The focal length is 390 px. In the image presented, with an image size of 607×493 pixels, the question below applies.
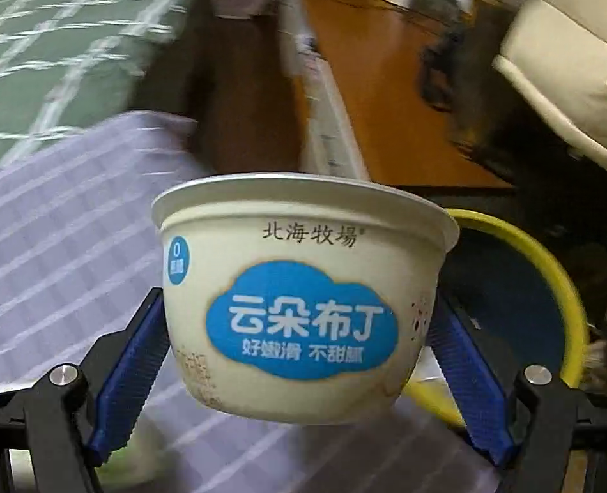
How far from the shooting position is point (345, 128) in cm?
74.9

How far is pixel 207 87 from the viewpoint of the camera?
1.887 meters

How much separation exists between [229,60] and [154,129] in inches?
80.52

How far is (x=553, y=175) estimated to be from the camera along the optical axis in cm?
45.2

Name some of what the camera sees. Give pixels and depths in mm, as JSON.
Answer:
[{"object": "smooth white pudding cup", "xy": [303, 296], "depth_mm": 77}, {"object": "yellow-rimmed trash bin", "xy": [563, 286], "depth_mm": 361}]

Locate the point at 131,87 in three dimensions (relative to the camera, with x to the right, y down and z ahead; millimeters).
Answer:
(-376, -338, 746)

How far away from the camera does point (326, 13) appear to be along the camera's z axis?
115.5 centimetres

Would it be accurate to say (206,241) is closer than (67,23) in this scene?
Yes

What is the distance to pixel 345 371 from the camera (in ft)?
0.260

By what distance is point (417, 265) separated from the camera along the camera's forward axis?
8.6 cm

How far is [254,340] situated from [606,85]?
1.420 feet

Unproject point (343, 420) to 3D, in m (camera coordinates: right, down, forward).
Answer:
(0.009, 0.040, 0.084)

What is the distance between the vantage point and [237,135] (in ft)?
5.475

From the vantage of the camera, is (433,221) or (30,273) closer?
(433,221)

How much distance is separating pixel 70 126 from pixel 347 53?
710mm

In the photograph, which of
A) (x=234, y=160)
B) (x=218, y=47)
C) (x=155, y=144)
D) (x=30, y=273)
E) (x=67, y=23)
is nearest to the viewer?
(x=30, y=273)

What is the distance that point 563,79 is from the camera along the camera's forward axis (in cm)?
35.2

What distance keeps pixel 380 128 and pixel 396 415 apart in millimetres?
611
